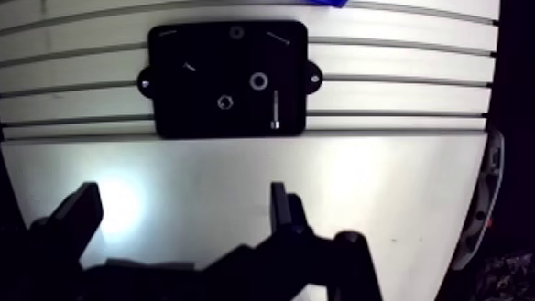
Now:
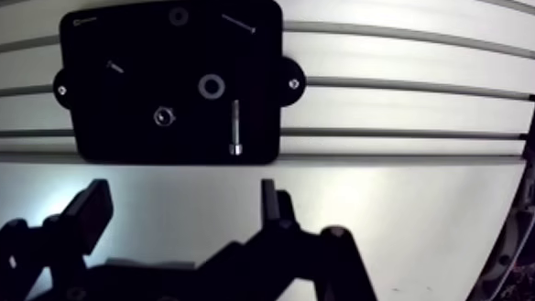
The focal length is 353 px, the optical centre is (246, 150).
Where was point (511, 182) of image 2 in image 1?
[477, 149]
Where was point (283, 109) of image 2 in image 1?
[308, 96]
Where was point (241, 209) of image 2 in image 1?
[277, 172]
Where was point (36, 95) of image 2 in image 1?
[117, 88]
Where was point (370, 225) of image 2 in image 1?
[371, 183]
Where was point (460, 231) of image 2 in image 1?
[441, 189]
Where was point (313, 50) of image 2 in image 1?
[328, 56]
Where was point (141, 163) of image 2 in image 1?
[206, 137]
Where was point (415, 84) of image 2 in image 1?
[398, 78]
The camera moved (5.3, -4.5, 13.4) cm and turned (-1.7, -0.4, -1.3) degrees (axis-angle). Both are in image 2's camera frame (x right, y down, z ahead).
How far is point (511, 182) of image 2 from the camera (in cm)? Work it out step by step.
Match in image 1: (477, 149)
Lens distortion: too large to triangulate
Estimated depth: about 33.7 cm
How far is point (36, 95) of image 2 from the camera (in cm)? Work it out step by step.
Match in image 1: (117, 88)
Lens distortion: too large to triangulate
Estimated depth: about 32.0 cm
